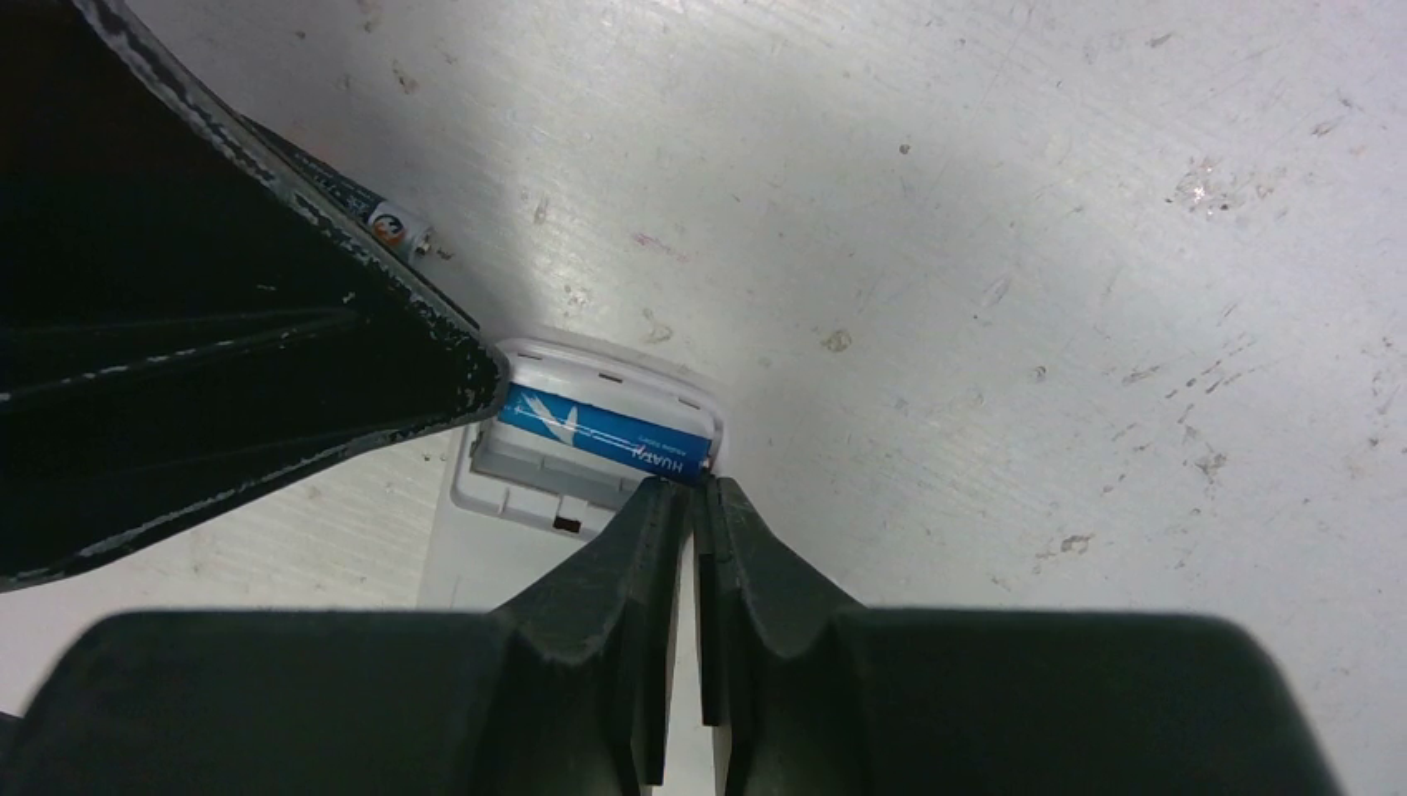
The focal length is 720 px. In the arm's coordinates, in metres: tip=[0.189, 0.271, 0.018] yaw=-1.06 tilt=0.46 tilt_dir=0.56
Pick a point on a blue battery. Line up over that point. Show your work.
Blue battery: pixel (657, 448)
Going straight down, the gripper lands at: (685, 458)
Offset right in the picture ≈ -0.006 m
Offset up in the picture ≈ 0.010 m
Picture right, in the arm's axes = (cos(yaw), sin(yaw)) = (cos(-1.06), sin(-1.06)) = (0.489, -0.872)
Picture up, in the arm's axes = (-sin(yaw), cos(yaw)) = (0.872, 0.489)
Move = offset right × picture right + offset up × picture up = -0.006 × (0.489, -0.872) + 0.010 × (0.872, 0.489) = (0.006, 0.010) m
Target = tip + move = (0.189, 0.271) + (0.006, 0.010) = (0.195, 0.281) m
Length of the move = √(0.006² + 0.010²) = 0.012 m
Lined up to begin with (within 0.02 m)? 0.012 < 0.02, so yes
